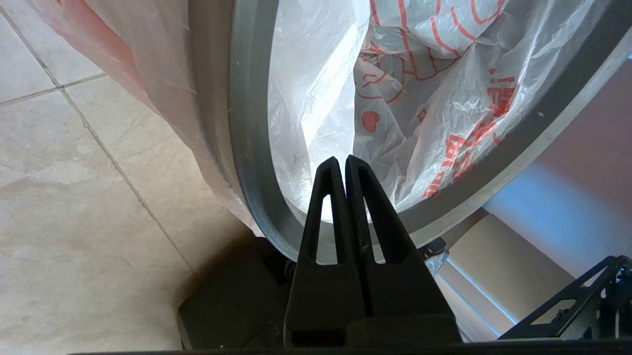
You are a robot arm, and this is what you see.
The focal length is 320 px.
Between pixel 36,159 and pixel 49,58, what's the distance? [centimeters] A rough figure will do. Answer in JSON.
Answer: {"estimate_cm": 11}
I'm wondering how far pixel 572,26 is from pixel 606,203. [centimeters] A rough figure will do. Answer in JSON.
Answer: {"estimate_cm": 113}
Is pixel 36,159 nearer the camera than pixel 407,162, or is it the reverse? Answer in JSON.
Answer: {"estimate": "pixel 407,162"}
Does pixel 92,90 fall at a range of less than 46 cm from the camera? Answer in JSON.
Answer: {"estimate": true}
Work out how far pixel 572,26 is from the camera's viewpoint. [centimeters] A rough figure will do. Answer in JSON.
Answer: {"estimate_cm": 18}
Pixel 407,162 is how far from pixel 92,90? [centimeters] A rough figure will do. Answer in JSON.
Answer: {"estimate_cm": 30}
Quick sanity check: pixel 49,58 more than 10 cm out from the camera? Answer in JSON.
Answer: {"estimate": true}
